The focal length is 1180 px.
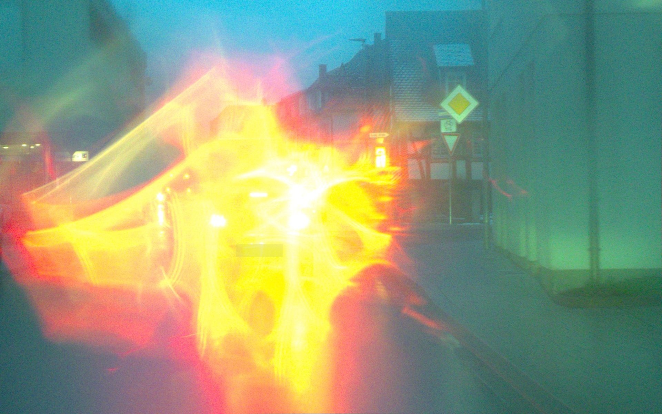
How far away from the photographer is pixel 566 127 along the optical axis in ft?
45.7

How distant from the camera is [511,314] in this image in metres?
12.9

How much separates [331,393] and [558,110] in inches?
263

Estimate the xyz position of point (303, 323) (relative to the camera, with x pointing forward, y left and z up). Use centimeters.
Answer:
(1769, 37, -179)

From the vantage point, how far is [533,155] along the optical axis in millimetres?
17255

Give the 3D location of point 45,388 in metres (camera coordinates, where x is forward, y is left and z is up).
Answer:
(8.70, 2.09, -1.36)

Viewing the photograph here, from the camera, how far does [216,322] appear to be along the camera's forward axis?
17618mm

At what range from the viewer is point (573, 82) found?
548 inches

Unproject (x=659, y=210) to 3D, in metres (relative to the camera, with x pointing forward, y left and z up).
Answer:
(13.84, -3.88, -0.09)

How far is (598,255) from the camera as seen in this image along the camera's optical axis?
13.9m

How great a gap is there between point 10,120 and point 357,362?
46743 mm

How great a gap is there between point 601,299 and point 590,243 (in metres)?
0.89

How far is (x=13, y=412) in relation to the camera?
7.96m

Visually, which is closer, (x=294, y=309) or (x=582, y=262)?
(x=582, y=262)

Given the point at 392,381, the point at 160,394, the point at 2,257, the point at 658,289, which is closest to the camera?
the point at 160,394

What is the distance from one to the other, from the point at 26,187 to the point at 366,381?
46252 millimetres

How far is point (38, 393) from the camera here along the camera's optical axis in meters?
8.50

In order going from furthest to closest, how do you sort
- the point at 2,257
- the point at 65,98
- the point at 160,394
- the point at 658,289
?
1. the point at 65,98
2. the point at 2,257
3. the point at 658,289
4. the point at 160,394

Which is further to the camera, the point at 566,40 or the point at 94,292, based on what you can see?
the point at 94,292

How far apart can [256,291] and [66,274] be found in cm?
3846

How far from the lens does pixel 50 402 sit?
8.01 metres

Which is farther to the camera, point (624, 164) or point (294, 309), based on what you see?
point (294, 309)

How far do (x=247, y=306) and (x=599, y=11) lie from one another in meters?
6.87
